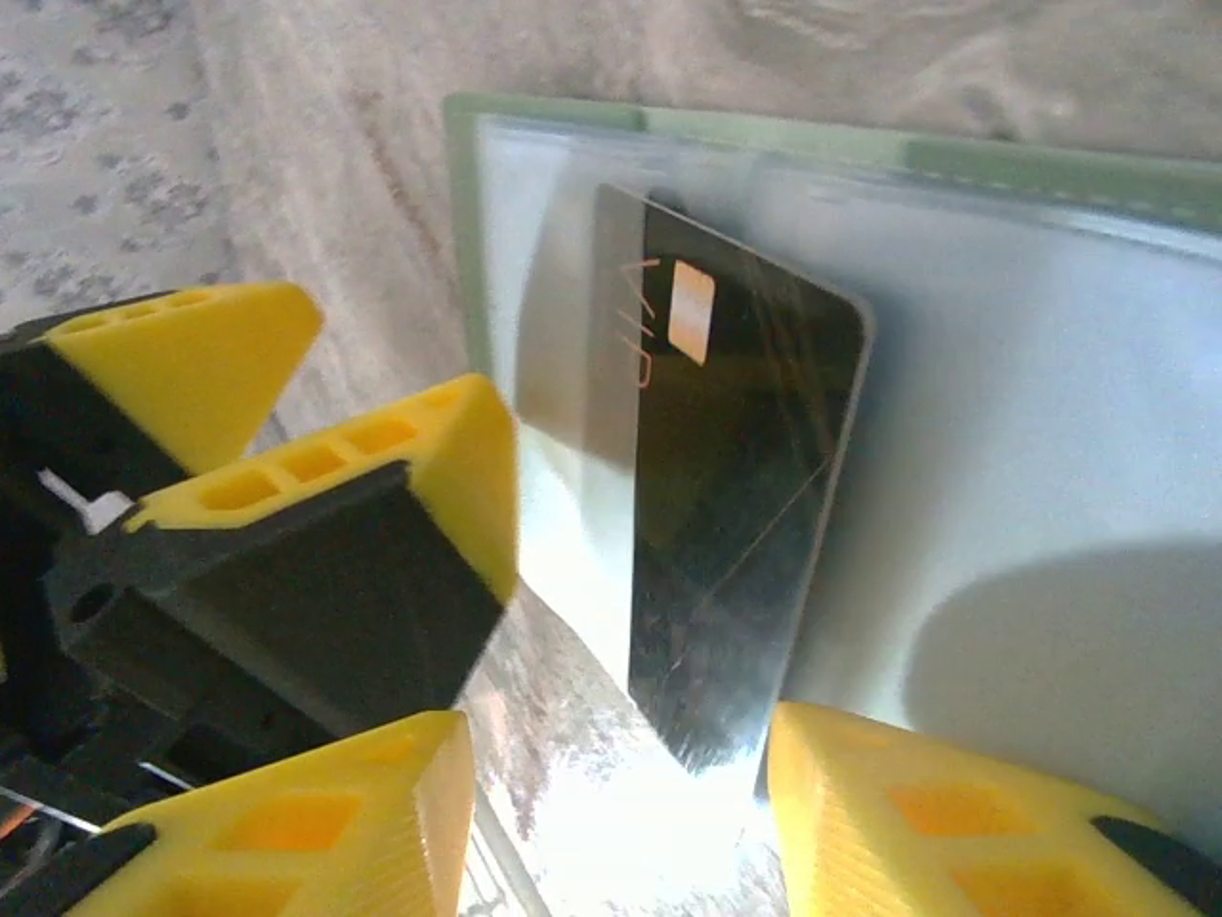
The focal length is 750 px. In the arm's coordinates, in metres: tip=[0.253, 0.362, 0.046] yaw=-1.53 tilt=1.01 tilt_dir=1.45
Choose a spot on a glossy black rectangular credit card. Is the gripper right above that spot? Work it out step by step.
Glossy black rectangular credit card: pixel (736, 516)
Where the gripper would land: (783, 670)
Gap right in the image ~ -0.010 m
Gap up in the image ~ 0.020 m
Image right, in the arm's axes = (cos(yaw), sin(yaw)) = (cos(-1.53), sin(-1.53)) = (0.041, -0.999)
Image up, in the arm's axes = (-sin(yaw), cos(yaw)) = (0.999, 0.041)
Move = gap right * image right + gap up * image up = -0.010 * (0.041, -0.999) + 0.020 * (0.999, 0.041) = (0.020, 0.011) m
New position = tip + move = (0.253, 0.362) + (0.020, 0.011) = (0.273, 0.373) m
Length of the move = sqrt(0.020**2 + 0.011**2) = 0.023 m
Lined up (within 0.02 m)? 0.023 >= 0.02, so no
